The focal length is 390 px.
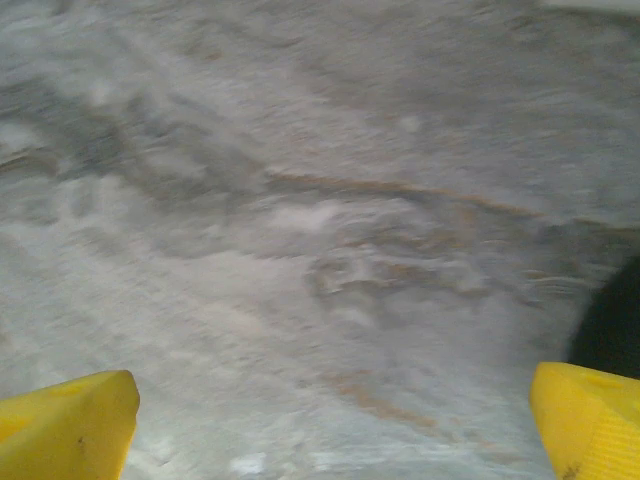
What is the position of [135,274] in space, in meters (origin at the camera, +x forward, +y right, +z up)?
(0.219, -0.106, -0.019)

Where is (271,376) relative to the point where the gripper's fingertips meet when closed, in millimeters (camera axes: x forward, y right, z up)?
(128, -31, -42)

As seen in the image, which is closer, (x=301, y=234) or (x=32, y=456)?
(x=32, y=456)

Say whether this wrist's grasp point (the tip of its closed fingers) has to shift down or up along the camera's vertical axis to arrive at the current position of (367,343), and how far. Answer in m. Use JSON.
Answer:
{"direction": "down", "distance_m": 0.024}

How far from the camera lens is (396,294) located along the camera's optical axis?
0.226 metres

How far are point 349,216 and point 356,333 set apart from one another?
0.067m

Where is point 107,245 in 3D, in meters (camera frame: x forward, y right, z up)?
(0.219, -0.122, -0.003)

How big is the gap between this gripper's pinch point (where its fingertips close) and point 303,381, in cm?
13.7

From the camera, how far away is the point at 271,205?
22.4 centimetres

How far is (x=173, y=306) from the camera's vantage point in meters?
0.220

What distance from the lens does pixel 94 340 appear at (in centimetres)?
21.7

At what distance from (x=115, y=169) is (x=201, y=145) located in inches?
1.98

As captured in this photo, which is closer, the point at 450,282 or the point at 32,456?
the point at 32,456

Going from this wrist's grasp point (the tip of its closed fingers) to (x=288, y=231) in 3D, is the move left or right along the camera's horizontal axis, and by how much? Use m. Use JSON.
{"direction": "left", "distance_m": 0.022}

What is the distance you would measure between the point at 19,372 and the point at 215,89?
192 millimetres

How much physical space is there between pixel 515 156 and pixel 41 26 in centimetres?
28.4

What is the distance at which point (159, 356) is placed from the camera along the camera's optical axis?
219 mm

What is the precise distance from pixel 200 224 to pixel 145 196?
3.5cm

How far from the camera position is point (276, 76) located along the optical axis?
22.6 centimetres

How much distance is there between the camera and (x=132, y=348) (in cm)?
21.8

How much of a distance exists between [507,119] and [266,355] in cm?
19.7

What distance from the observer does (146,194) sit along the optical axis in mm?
221

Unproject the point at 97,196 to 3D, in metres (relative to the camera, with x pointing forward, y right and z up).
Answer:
(0.219, -0.128, 0.025)

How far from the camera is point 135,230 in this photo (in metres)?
0.220

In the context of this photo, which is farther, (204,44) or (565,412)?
(204,44)
